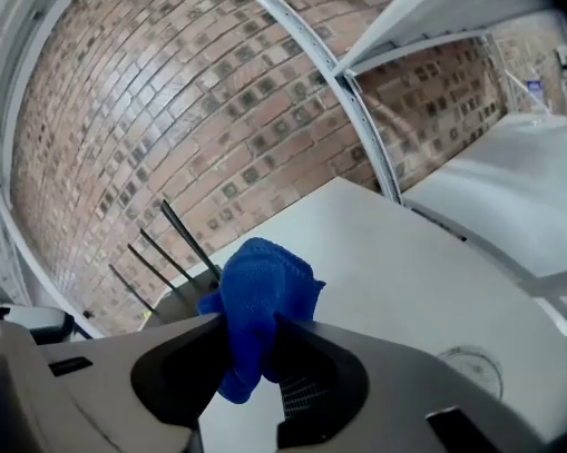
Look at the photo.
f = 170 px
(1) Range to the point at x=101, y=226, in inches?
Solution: Around 20.2 inches
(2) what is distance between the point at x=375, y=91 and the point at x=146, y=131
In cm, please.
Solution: Around 72.9 centimeters
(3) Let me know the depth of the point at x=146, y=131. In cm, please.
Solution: Around 39.6 centimeters
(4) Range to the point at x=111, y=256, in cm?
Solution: Around 58.1 centimeters
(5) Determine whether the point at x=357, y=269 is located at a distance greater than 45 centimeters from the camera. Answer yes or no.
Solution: No
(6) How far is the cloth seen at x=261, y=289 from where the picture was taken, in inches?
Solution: Around 3.7 inches
